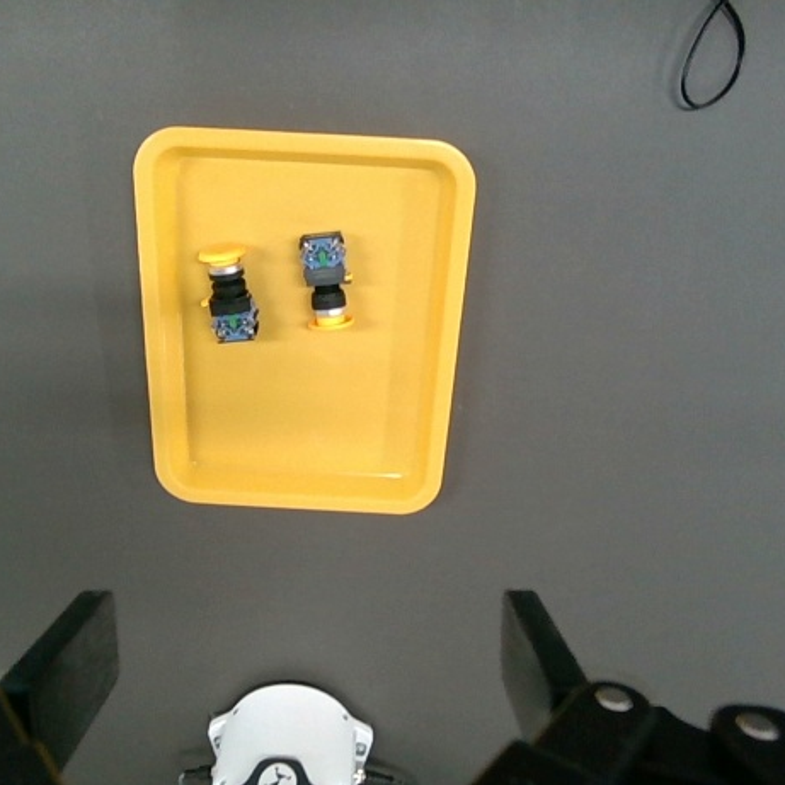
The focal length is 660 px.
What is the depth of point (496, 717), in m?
0.75
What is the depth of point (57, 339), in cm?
59.7
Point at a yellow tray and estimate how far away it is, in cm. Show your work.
Pixel: (295, 418)
Endpoints: (287, 506), (307, 135)
Apparent size = sqrt((307 - 287)^2 + (506 - 135)^2) = 372 px
Actual size: about 33.2 cm
Distance from the camera = focal length * actual size / apparent size = 660 * 33.2 / 372 = 58.9 cm
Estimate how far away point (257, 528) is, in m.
0.67
